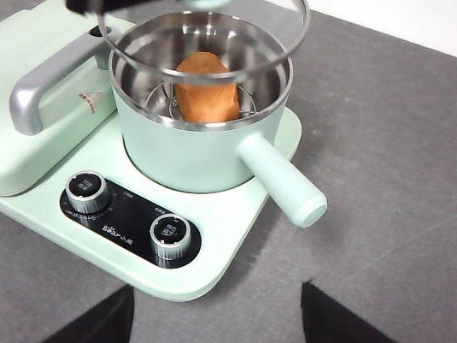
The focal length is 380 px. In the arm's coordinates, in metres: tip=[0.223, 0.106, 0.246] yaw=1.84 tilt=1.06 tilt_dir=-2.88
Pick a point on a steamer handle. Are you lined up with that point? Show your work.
Steamer handle: pixel (296, 196)
Going straight down, the gripper lands: below the picture
Error right in the picture ≈ 0.060 m
Error up in the picture ≈ 0.130 m
Picture right, in the arm's axes = (cos(yaw), sin(yaw)) = (cos(1.84), sin(1.84)) = (-0.266, 0.964)
Picture up, in the arm's axes = (-sin(yaw), cos(yaw)) = (-0.964, -0.266)
Move = error right · picture right + error up · picture up = 0.060 · (-0.266, 0.964) + 0.130 · (-0.964, -0.266) = (-0.141, 0.023) m
New position = tip + move = (0.223, 0.106) + (-0.141, 0.023) = (0.082, 0.129) m
Length of the move = √((-0.141)² + 0.023²) = 0.143 m
Lined up (within 0.02 m)? 0.143 ≥ 0.02, so no
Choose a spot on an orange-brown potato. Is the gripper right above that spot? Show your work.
Orange-brown potato: pixel (203, 103)
Going straight down, the gripper lands: below the picture
Error right in the picture ≈ -0.011 m
Error up in the picture ≈ 0.212 m
Picture right, in the arm's axes = (cos(yaw), sin(yaw)) = (cos(1.84), sin(1.84)) = (-0.266, 0.964)
Picture up, in the arm's axes = (-sin(yaw), cos(yaw)) = (-0.964, -0.266)
Move = error right · picture right + error up · picture up = -0.011 · (-0.266, 0.964) + 0.212 · (-0.964, -0.266) = (-0.201, -0.067) m
New position = tip + move = (0.223, 0.106) + (-0.201, -0.067) = (0.022, 0.039) m
Length of the move = √((-0.201)² + (-0.067)²) = 0.212 m
Lined up (within 0.02 m)? 0.212 ≥ 0.02, so no
